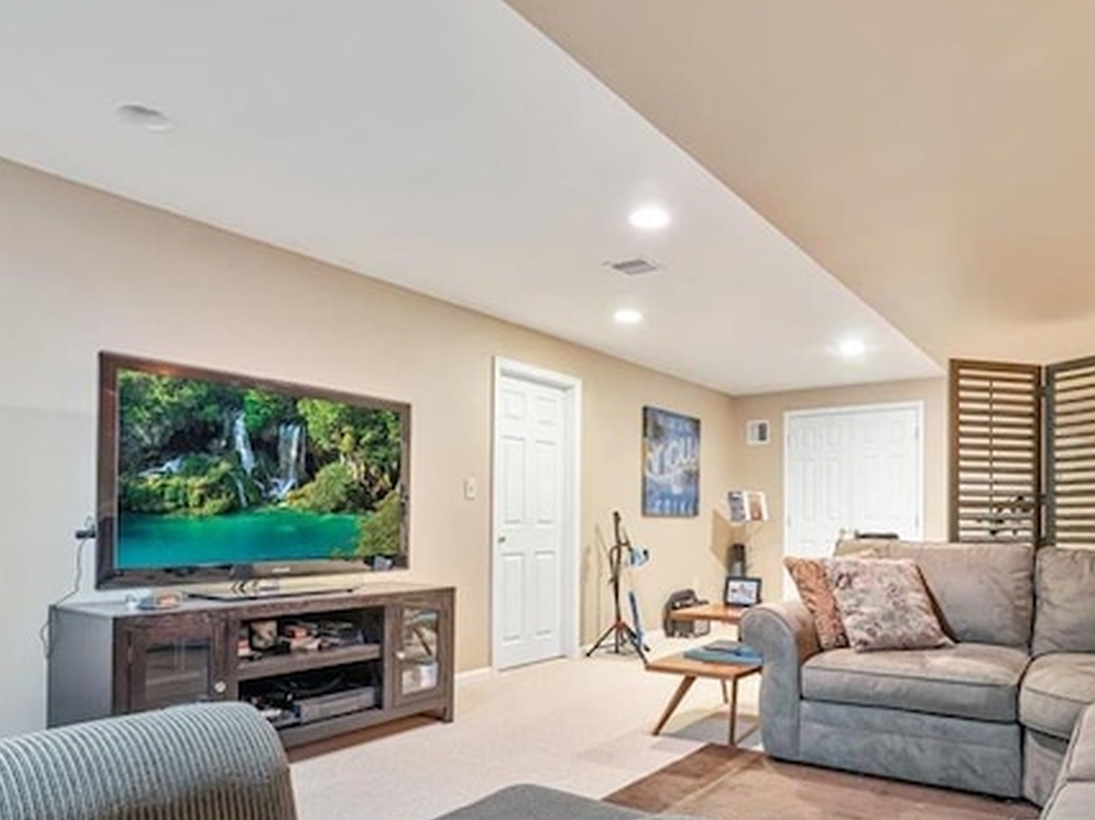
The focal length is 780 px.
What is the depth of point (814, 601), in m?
3.379
